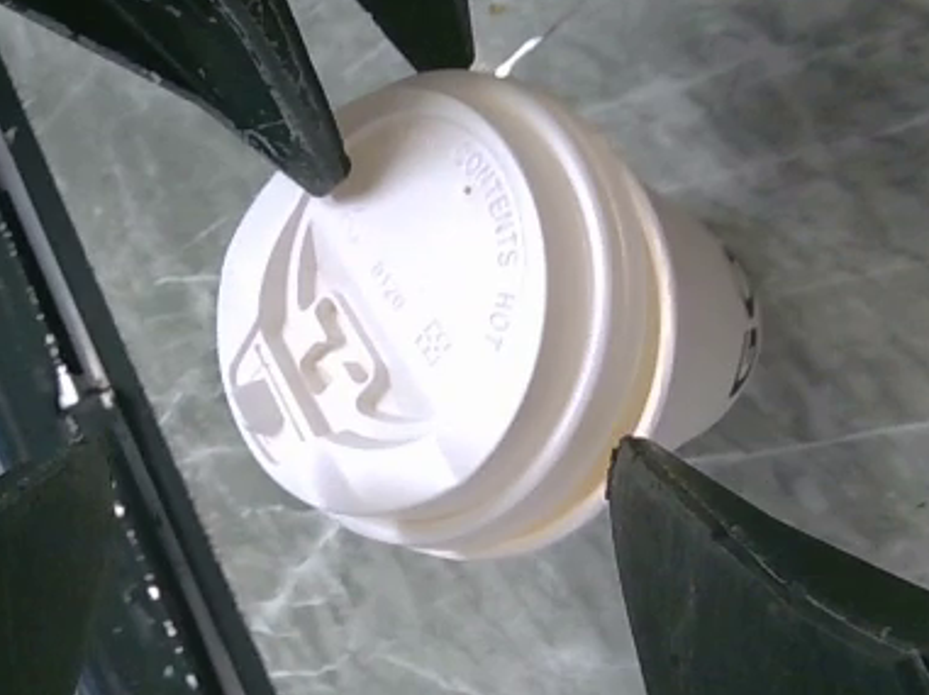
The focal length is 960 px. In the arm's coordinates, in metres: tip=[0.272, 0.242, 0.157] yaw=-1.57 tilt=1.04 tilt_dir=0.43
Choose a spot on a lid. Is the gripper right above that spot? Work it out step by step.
Lid: pixel (415, 345)
Where the gripper would land: (416, 450)
Gap right in the image ≈ -0.003 m
Gap up in the image ≈ 0.018 m
Image right, in the arm's axes = (cos(yaw), sin(yaw)) = (cos(-1.57), sin(-1.57)) = (0.001, -1.000)
Image up, in the arm's axes = (-sin(yaw), cos(yaw)) = (1.000, 0.001)
Move = gap right × image right + gap up × image up = -0.003 × (0.001, -1.000) + 0.018 × (1.000, 0.001) = (0.018, 0.003) m
Target = tip + move = (0.272, 0.242) + (0.018, 0.003) = (0.290, 0.245) m
Distance to move = √(0.018² + 0.003²) = 0.018 m
Lined up (within 0.02 m)? 0.018 < 0.02, so yes
